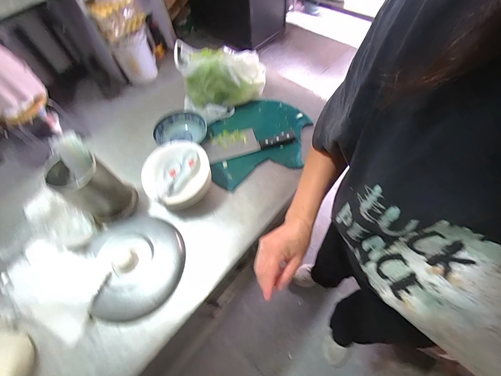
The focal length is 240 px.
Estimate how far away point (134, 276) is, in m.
0.47
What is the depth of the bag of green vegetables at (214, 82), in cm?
67.7
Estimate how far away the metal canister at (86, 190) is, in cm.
53.0
